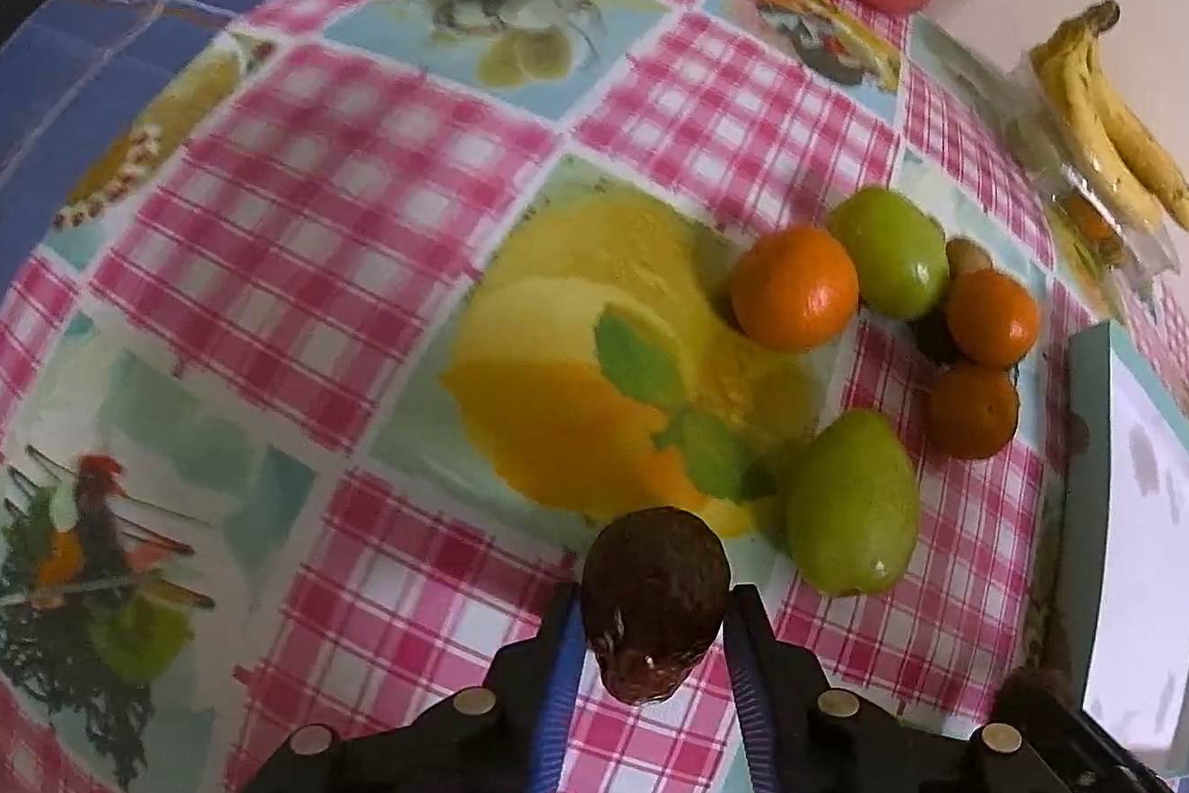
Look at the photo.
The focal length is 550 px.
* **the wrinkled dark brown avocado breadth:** 2.9 cm
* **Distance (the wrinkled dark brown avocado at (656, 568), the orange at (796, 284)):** 8.8 cm
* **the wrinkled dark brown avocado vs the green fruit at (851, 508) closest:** The wrinkled dark brown avocado
